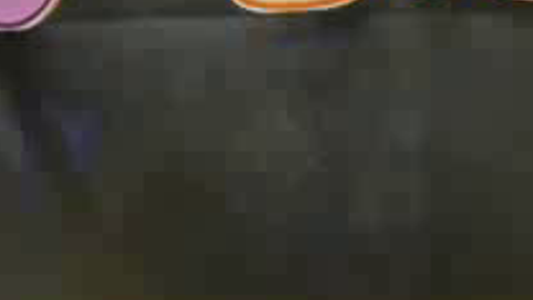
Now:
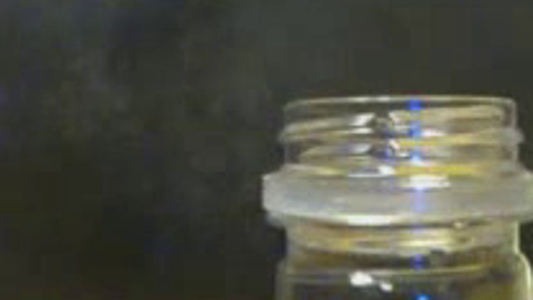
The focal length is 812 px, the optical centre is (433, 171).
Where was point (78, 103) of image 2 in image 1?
[265, 139]
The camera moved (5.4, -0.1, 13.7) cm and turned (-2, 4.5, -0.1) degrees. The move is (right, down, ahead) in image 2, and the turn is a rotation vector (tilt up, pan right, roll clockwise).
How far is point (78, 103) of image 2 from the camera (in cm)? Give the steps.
Same point in image 1: (265, 139)
Lens distortion: too large to triangulate
Depth: about 54.0 cm
